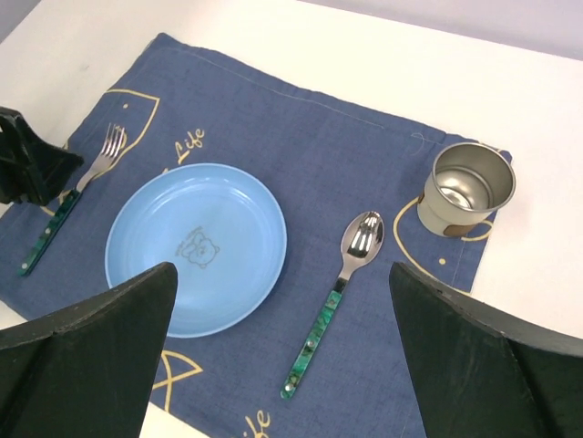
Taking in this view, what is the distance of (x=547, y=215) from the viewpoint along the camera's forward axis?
1.337 ft

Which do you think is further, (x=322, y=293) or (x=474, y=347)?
(x=322, y=293)

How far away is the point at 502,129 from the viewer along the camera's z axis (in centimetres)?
45.8

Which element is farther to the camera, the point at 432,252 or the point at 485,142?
the point at 485,142

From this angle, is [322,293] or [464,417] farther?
[322,293]

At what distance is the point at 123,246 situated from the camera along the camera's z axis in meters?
0.402

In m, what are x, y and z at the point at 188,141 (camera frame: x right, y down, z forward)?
(-0.137, -0.106, 0.471)

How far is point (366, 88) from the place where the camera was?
19.48 inches

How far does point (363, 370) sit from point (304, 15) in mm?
520

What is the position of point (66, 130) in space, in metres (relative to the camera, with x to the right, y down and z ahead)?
(-0.313, -0.128, 0.490)

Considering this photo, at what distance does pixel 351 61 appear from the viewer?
1.695ft

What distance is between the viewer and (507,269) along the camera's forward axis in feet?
1.262

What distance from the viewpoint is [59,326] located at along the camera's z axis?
8.3 cm

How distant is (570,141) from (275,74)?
0.398 meters

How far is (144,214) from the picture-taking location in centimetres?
41.8

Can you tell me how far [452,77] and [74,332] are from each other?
0.549 m

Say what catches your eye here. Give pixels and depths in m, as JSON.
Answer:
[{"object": "round light-blue plate", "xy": [196, 246], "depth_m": 0.408}]

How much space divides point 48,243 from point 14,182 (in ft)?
0.276
